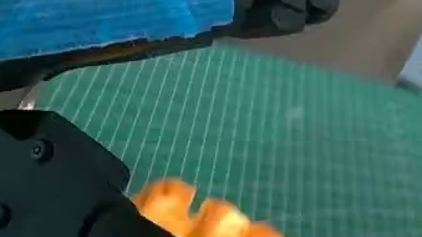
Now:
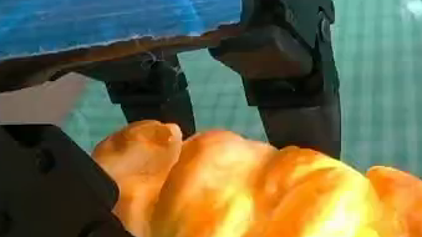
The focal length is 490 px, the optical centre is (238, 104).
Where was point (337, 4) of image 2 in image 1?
[239, 89]
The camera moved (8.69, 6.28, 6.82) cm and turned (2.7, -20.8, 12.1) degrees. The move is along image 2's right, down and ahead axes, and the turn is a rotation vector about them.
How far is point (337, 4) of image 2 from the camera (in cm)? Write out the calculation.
Match in image 1: (239, 89)
Lens distortion: small
With the camera's turn undone = (239, 89) rotated by (-2.7, 20.8, -12.1) degrees = (423, 92)
Shift in y = 92 - 4 = 88 px
Pixels from centre = 92 - 104 = -12 px
Depth = (focal length · move down - pixels from centre · move ahead) / shift = (490 · 6.28 - (-12) · 6.82) / 88 = (3077.2 - (-81.84)) / 88 = 3159.04 / 88 = 35.9 cm
